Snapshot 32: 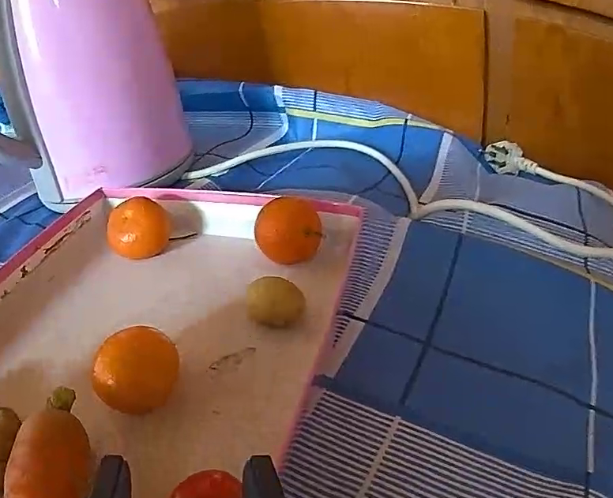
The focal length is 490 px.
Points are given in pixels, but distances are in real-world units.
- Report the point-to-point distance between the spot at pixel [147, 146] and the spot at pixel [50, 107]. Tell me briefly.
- Estimated: 3.2 in.
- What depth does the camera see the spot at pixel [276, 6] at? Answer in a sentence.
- It's 18.0 in away.
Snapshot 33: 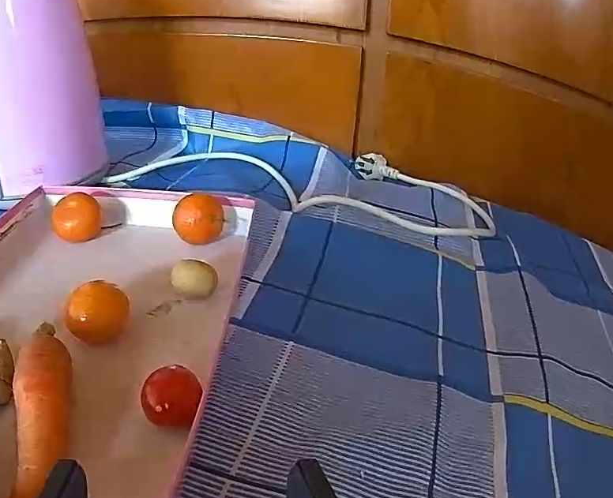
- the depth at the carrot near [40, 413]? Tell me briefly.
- Close to 6.9 in.
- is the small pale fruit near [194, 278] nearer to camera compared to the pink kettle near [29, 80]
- yes
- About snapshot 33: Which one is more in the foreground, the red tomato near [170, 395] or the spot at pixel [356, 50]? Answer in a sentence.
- The closer one is the red tomato near [170, 395].
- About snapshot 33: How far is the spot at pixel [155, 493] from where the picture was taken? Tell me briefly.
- Somewhere near 7.0 in.
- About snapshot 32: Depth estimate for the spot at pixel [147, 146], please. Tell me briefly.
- Roughly 14.2 in from the viewpoint.
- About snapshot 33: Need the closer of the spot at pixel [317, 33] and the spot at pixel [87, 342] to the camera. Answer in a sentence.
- The spot at pixel [87, 342] is nearer the lens.
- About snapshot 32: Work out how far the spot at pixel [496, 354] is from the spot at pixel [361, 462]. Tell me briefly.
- Estimated: 3.9 in.
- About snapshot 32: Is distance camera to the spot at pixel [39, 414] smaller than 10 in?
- yes
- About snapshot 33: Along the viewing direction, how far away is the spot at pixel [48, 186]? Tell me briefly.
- Around 14.5 in.
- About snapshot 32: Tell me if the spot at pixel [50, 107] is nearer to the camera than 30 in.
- yes
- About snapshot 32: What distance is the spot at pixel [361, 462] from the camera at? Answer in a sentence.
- It's 7.1 in away.
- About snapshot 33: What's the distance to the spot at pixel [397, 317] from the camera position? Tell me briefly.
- Estimated at 13.1 in.
